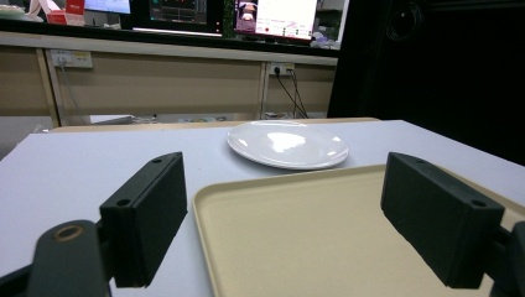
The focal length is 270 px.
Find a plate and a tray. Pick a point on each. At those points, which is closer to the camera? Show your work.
Plate: at (289, 145), depth: about 46.2 cm
Tray: at (301, 239), depth: about 25.1 cm
Depths: 25.1 < 46.2
Answer: tray
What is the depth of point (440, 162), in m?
0.470
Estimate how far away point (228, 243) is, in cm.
23.6
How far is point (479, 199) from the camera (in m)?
0.068
